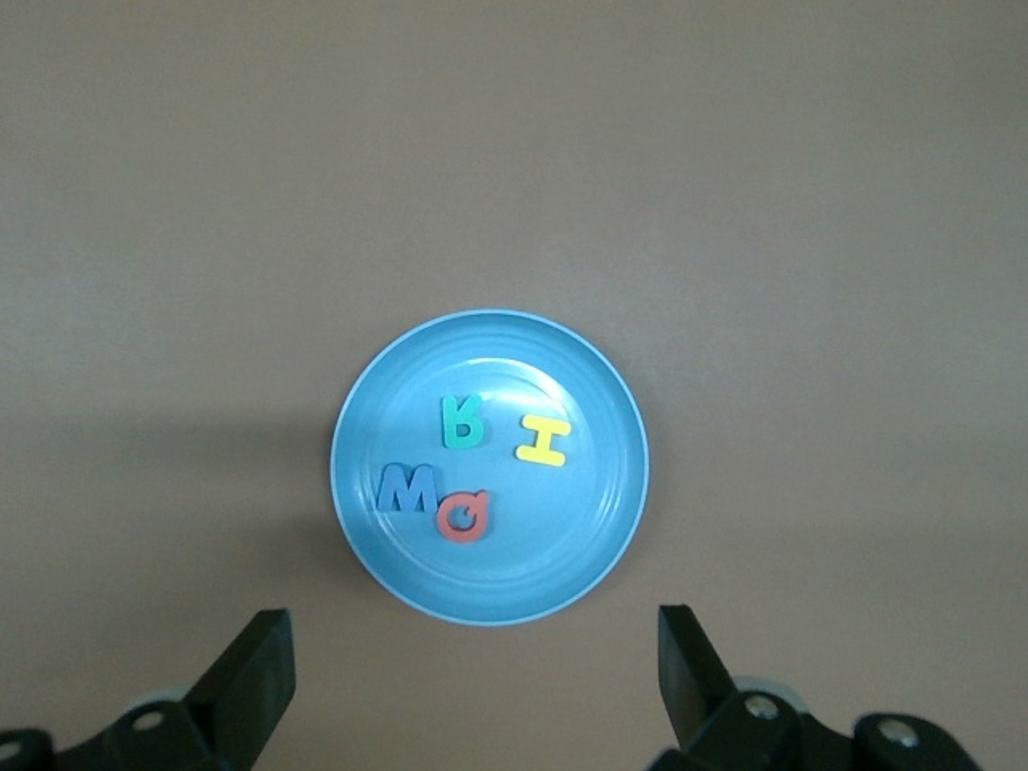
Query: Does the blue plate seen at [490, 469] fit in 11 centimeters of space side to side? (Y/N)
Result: N
